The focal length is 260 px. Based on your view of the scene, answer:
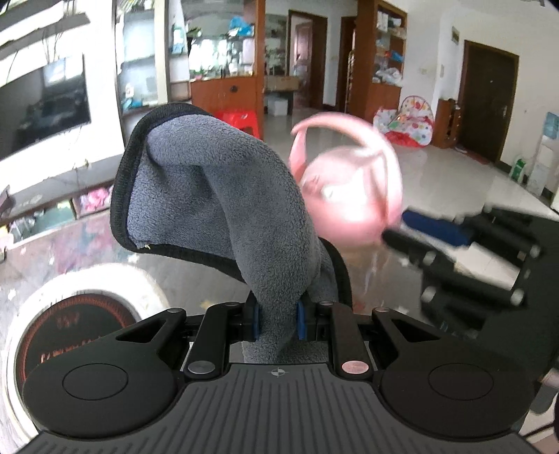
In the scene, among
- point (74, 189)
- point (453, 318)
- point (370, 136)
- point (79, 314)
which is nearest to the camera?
point (453, 318)

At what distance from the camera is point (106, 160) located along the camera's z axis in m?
1.845

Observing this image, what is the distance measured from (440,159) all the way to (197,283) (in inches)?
149.95

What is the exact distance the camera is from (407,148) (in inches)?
129.62

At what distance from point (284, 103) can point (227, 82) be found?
7.368 ft

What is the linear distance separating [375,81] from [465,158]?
194.1 centimetres

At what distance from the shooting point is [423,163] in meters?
2.880

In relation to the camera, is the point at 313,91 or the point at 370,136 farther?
the point at 313,91

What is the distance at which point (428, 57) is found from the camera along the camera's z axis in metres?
2.765

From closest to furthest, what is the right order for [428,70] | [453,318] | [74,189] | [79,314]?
[453,318], [79,314], [74,189], [428,70]

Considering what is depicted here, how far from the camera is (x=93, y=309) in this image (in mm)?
296

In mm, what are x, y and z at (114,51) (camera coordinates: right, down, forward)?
(-1138, -1237, 1214)

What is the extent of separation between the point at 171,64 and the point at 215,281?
6.815ft

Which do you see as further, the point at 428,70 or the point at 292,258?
the point at 428,70

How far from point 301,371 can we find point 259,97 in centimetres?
272.7

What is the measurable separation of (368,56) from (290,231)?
12.664ft

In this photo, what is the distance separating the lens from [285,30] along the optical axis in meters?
3.675

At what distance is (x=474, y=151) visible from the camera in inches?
135.76

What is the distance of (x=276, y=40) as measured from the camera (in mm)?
3724

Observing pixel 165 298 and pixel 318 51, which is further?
pixel 318 51

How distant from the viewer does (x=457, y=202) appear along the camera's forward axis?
2.131 m

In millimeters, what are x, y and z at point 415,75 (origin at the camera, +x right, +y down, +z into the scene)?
(2100, -2365, 3097)

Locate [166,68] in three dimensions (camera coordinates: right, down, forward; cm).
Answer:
(-81.6, -116.7, 149.4)
